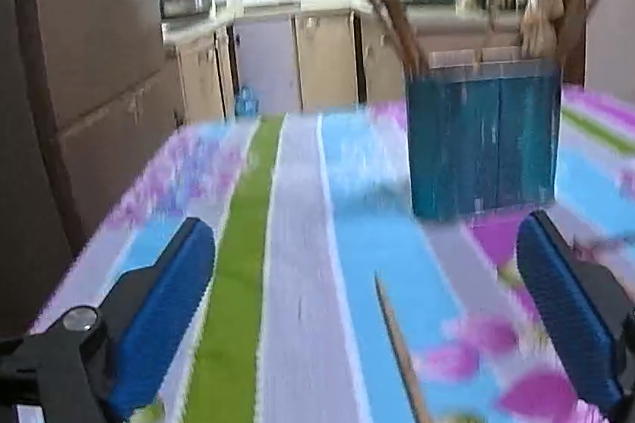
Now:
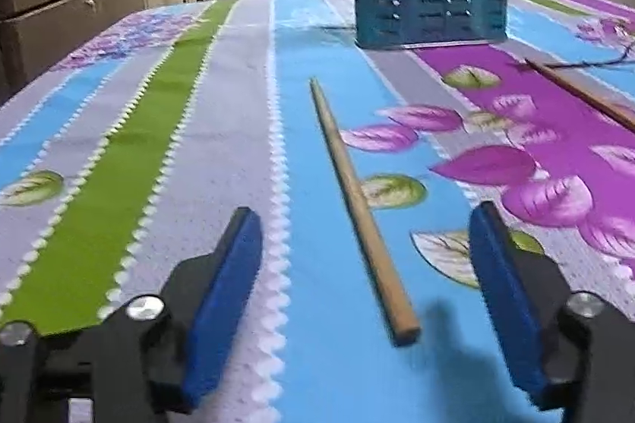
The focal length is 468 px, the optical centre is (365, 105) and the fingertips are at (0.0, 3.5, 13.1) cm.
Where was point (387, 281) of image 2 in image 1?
out of view
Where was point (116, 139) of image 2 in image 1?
[201, 356]
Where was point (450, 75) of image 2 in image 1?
[505, 268]
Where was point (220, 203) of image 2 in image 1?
out of view
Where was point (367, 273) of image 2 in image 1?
out of view
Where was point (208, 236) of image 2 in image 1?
out of view
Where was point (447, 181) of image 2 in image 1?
[504, 414]
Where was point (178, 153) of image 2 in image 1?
[266, 385]
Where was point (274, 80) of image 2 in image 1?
[339, 272]
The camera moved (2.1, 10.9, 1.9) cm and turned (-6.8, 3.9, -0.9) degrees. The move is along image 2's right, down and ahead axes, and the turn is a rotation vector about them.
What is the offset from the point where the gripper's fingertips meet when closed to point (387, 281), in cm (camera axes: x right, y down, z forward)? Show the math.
Match in image 1: out of view, so can't triangulate
Depth by eye ≈ 13.9 cm
Right of the camera ≈ 0.7 cm
Down from the camera ≈ 5.5 cm
From the fingertips = (right, down, depth) - fingertips = (0.7, 5.5, 13.9) - (0.0, 3.5, 13.1) = (0.7, 2.0, 0.8) cm
Would closing now pinch that exact spot? no
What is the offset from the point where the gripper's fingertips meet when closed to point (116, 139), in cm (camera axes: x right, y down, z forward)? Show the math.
Match in image 1: (201, 356)
Lens distortion: too large to triangulate
Depth by eye ≈ 25.0 cm
Right of the camera ≈ -14.8 cm
Down from the camera ≈ 2.0 cm
From the fingertips = (right, down, depth) - fingertips = (-14.8, 2.0, 25.0) - (0.0, 3.5, 13.1) = (-14.8, -1.5, 11.9) cm
Would closing now pinch that exact spot? no
